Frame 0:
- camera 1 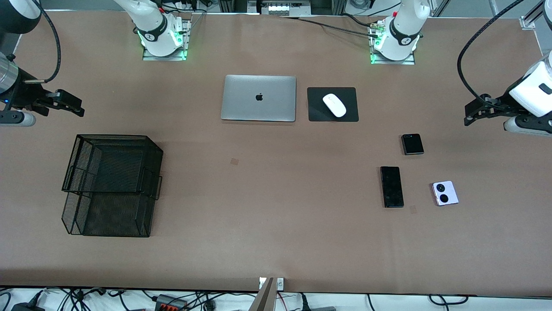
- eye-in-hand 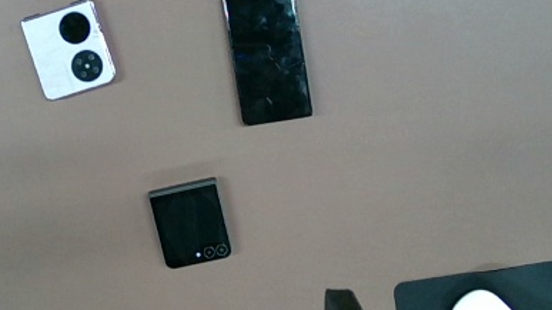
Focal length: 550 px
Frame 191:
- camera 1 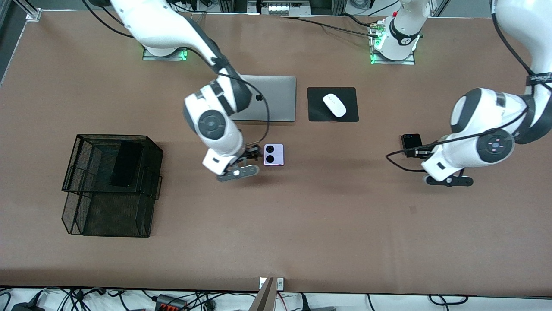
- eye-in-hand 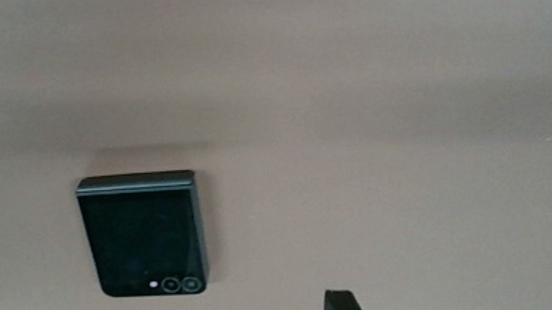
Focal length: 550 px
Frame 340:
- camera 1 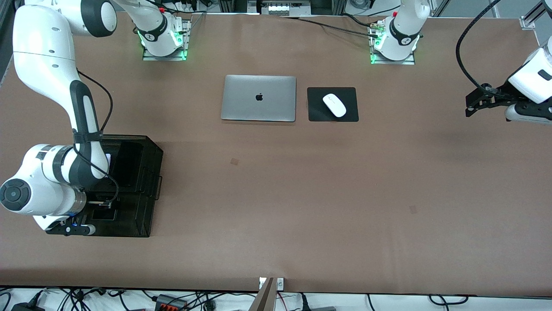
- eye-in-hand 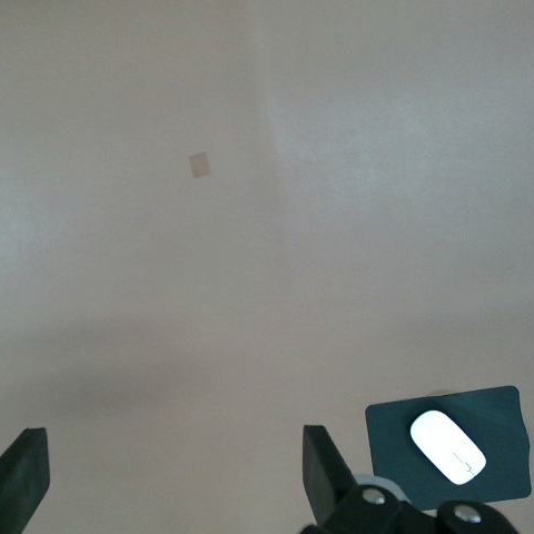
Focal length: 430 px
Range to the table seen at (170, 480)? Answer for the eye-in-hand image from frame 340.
The camera is 610 mm from the table seen at (170, 480).
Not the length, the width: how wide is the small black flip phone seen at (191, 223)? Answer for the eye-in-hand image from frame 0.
Around 71 mm across.
